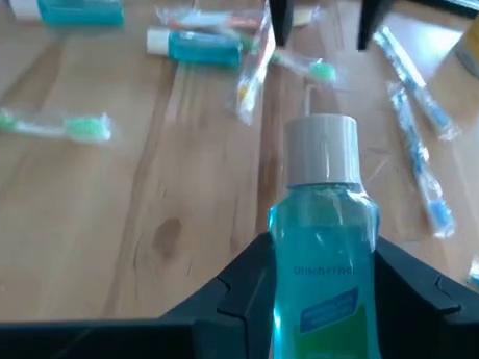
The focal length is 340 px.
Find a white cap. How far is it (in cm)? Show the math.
Pixel: (321, 134)
Edge pixels: (286, 150), (357, 148)
Apparent size = sqrt((357 - 286)^2 + (150 - 148)^2) = 71 px
Physical size: about 2.1 cm
Depth = focal length * physical size / apparent size = 340 * 2.1 / 71 = 10.1 cm
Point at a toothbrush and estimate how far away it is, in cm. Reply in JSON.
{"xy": [439, 213], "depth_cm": 31.4}
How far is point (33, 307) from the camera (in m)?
0.20
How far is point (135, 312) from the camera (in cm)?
21.7
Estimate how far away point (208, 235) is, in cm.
25.7
